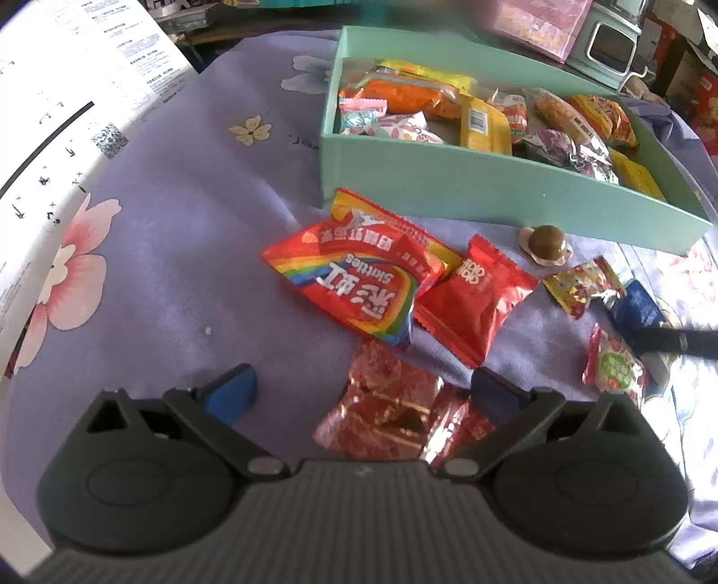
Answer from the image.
Tell me how far into the scene the spot at pixel [120, 311] sits, measured from the camera.
A: 6 inches
B: 10 inches
Answer:
A: 6 inches
The spot at pixel [501, 289] and the spot at pixel [280, 466]: which of them is farther from the lens?
A: the spot at pixel [501, 289]
B: the spot at pixel [280, 466]
Answer:
A: the spot at pixel [501, 289]
What distance separates the spot at pixel [426, 163] from the camera?
A: 25 inches
B: 16 inches
C: 11 inches
D: 7 inches
Answer:
D: 7 inches
Estimate the distance from the camera to the spot at pixel [537, 360].
A: 12 inches
B: 7 inches
Answer:
B: 7 inches
How far is the spot at pixel [426, 163] to the spot at pixel [537, 360]?
A: 5 inches
B: 10 inches
Answer:
A: 5 inches
From where the camera sits, does the spot at pixel [519, 152] lie nearer than the spot at pixel [449, 443]?
A: No
B: Yes
Answer:
A: No
